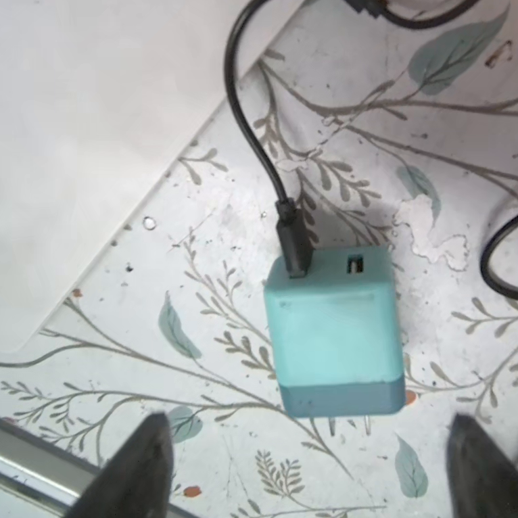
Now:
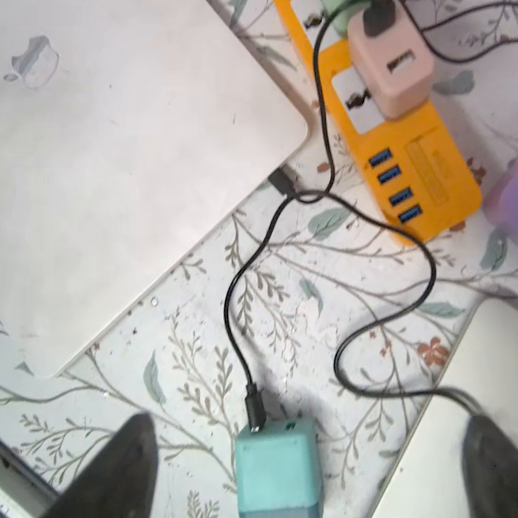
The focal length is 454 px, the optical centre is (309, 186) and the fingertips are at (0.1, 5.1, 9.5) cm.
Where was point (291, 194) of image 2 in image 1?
[375, 7]
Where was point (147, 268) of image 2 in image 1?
[122, 179]
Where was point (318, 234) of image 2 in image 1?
[430, 83]
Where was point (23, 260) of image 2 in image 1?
out of view
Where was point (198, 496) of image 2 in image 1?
[269, 455]
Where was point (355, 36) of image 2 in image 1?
out of view
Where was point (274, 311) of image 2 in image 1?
[354, 221]
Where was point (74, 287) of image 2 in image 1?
[7, 222]
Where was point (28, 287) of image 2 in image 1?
out of view
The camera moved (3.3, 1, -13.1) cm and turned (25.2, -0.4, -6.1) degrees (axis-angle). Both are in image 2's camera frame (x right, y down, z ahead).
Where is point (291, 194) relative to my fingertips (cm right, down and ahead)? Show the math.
Match in image 1: (375, 7)
Lens distortion: small
With the camera's turn undone = (375, 7) rotated by (-25.2, 0.4, 6.1) degrees = (381, 222)
Disparity in x = 381 - 291 = 90 px
Pixels from centre = 381 - 309 = 72 px
Depth = (focal length * move right - pixels from centre * move ahead) / disparity = (454 * 3.3 - 72 * (-13.1)) / 90 = (1498.2 - (-943.2)) / 90 = 2441.4 / 90 = 27.1 cm
Right of the camera = (x - centre x) * depth / focal length = (291 - 309) * 27.1 / 454 = -1.1 cm
Down from the camera = (y - centre y) * depth / focal length = (194 - 186) * 27.1 / 454 = 0.5 cm
From the fingertips = (right, down, depth) - fingertips = (-1.1, 0.5, 27.1) - (0.1, 5.1, 9.5) = (-1.2, -4.6, 17.6) cm
If I closed now, would that point be between the fingertips? no
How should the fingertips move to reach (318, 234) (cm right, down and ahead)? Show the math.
Match in image 1: (430, 83)
Lens distortion: small
With the camera's turn undone = (430, 83) rotated by (-25.2, 0.4, 6.1) degrees = (434, 299)
Disparity in x = 434 - 318 = 116 px
Pixels from centre = 434 - 309 = 125 px
Depth = (focal length * move right - pixels from centre * move ahead) / disparity = (454 * 3.3 - 125 * (-13.1)) / 116 = (1498.2 - (-1637.5)) / 116 = 3135.7 / 116 = 27.0 cm
Right of the camera ~ 0.6 cm
Down from the camera ~ 2.7 cm
From the fingertips = (right, down, depth) - fingertips = (0.6, 2.7, 27.0) - (0.1, 5.1, 9.5) = (0.5, -2.4, 17.5) cm
If I closed now, would that point be between the fingertips? no
